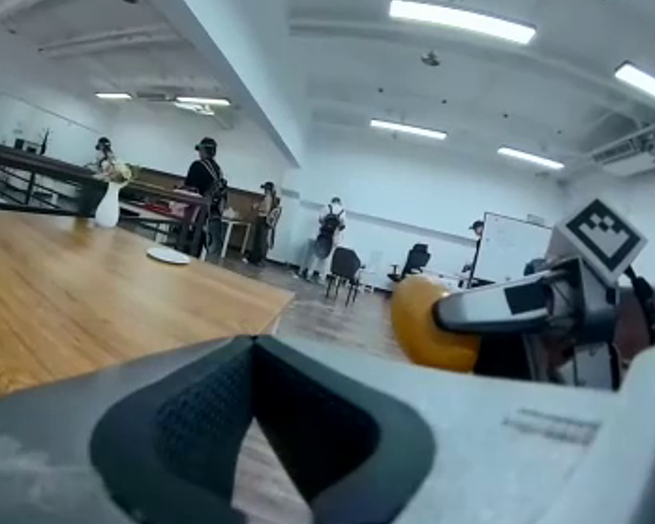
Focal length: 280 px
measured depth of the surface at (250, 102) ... 242.4 cm
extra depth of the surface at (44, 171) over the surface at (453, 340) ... 50.6 cm
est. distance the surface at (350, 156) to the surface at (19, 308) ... 535.4 cm
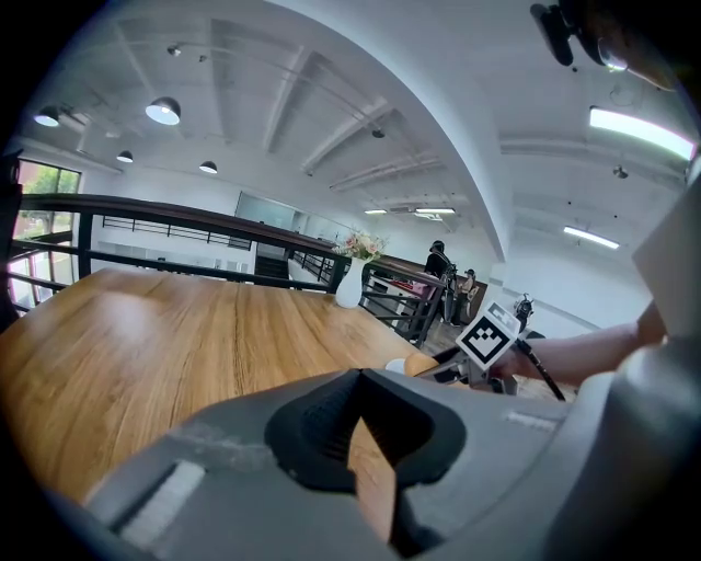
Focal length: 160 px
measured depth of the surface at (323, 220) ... 582.8 cm
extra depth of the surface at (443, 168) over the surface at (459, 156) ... 165.3 cm
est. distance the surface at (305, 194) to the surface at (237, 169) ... 235.4 cm
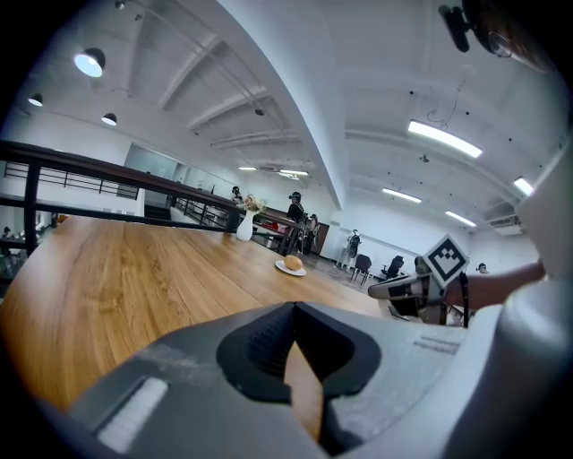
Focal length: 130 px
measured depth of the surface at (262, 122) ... 309.0 cm
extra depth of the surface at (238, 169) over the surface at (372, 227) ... 157.3 cm
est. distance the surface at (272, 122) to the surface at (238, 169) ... 347.9 cm
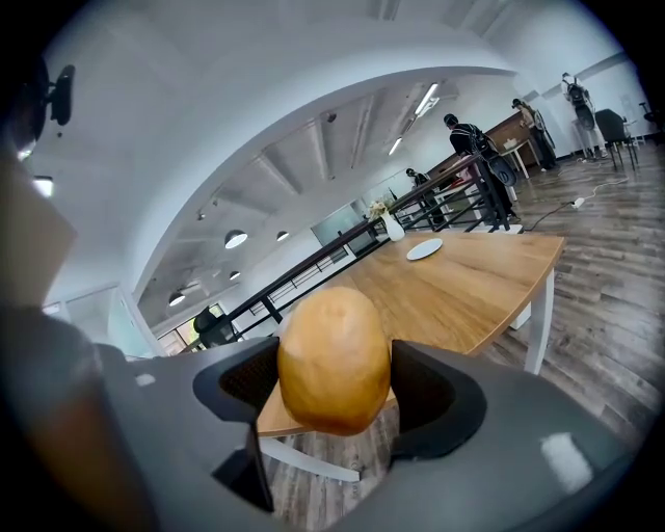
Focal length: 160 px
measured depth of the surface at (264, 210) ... 543.2 cm
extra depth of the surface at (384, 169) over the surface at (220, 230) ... 134.0 cm
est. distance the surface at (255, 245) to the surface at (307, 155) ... 417.8 cm
